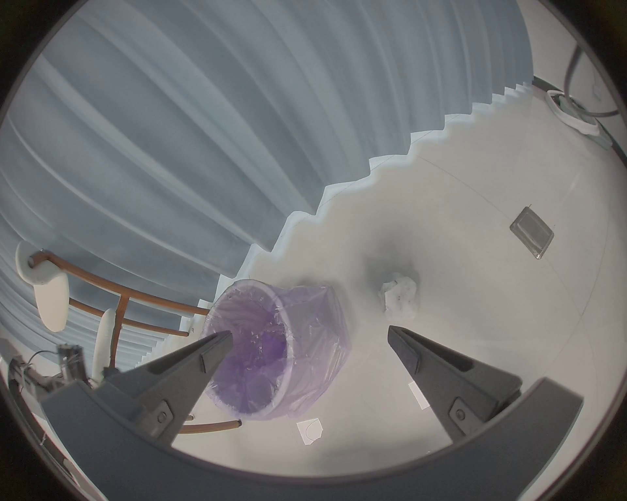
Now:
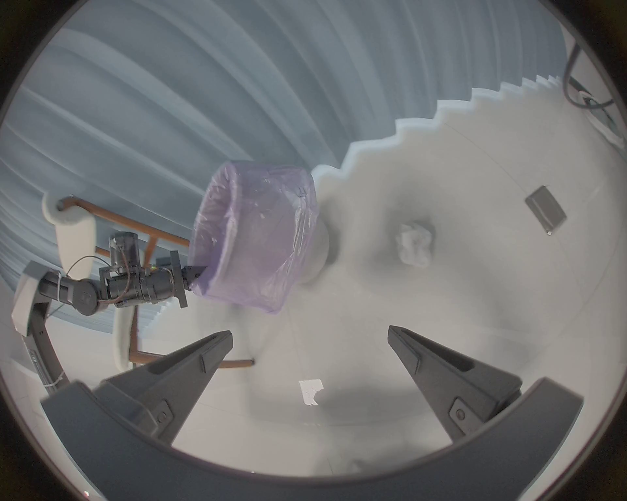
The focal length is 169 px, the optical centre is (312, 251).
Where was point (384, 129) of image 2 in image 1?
[358, 172]
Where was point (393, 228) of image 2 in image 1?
[375, 279]
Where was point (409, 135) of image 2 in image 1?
[383, 174]
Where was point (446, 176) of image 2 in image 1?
[425, 216]
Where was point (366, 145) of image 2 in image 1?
[341, 188]
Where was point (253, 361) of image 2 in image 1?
[240, 422]
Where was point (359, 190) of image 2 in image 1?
[336, 237]
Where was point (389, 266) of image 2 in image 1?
[374, 322]
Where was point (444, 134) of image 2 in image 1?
[419, 169]
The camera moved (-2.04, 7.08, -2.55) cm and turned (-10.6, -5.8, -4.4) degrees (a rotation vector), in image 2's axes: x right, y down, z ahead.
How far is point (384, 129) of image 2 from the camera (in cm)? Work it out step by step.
In image 1: (358, 172)
Lens distortion: too large to triangulate
Depth by eye: about 48.3 cm
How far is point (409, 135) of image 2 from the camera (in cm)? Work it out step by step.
In image 1: (383, 174)
Lens distortion: too large to triangulate
Depth by eye: about 47.6 cm
